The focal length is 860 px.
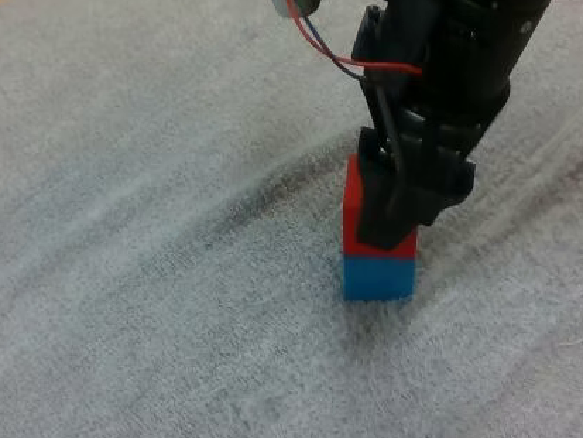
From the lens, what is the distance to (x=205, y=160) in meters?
0.545

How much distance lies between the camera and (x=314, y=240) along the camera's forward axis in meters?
0.497

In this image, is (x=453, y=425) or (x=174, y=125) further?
(x=174, y=125)

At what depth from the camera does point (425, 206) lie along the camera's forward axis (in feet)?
1.236

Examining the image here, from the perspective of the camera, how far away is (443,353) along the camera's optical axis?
44.3 centimetres

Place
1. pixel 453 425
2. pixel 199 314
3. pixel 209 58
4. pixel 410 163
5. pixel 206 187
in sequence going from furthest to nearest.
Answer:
pixel 209 58, pixel 206 187, pixel 199 314, pixel 453 425, pixel 410 163

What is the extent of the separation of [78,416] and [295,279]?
0.447 feet

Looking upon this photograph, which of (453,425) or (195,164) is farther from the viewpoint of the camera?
(195,164)

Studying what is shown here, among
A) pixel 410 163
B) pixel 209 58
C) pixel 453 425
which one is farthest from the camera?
pixel 209 58

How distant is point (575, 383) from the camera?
1.400ft

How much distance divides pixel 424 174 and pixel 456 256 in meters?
0.134

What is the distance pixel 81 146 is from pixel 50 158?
0.021m

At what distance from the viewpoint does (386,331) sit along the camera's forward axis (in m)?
0.455

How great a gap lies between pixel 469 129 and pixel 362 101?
22.0 centimetres

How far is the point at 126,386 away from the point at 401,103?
0.207 meters

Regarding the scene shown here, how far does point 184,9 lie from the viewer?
642 millimetres

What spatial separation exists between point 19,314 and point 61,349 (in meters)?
0.036

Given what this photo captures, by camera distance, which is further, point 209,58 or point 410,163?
point 209,58

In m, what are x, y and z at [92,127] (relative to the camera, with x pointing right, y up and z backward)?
(-0.128, 0.058, -0.569)

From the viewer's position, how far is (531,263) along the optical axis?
0.476m

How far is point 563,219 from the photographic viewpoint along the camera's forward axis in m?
0.495

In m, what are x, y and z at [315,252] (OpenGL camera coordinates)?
(0.014, -0.019, -0.492)

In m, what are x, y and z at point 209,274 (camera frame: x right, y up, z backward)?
(-0.046, -0.032, -0.487)
